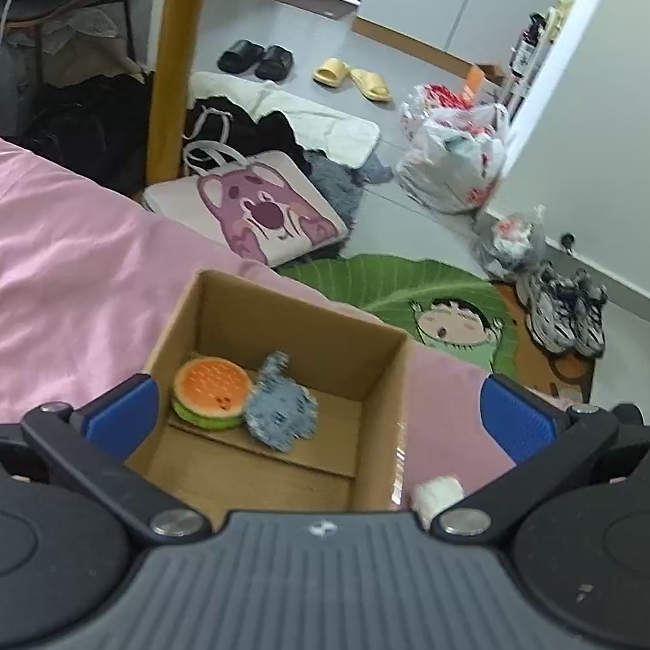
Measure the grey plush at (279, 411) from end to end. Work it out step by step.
Physical span ≈ 5.4 cm
Edge pixels: (256, 374), (297, 440)
Span in pixels = √((297 − 256)² + (440 − 374)²) = 78 px
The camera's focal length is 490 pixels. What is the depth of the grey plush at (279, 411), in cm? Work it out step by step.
Depth = focal length × physical span / span in pixels = 490 × 5.4 / 78 = 33.9 cm
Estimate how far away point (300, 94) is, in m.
1.594
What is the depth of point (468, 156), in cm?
117.2
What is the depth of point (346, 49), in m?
2.030
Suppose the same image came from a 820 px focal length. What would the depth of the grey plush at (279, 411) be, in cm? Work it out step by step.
Depth = focal length × physical span / span in pixels = 820 × 5.4 / 78 = 56.8 cm
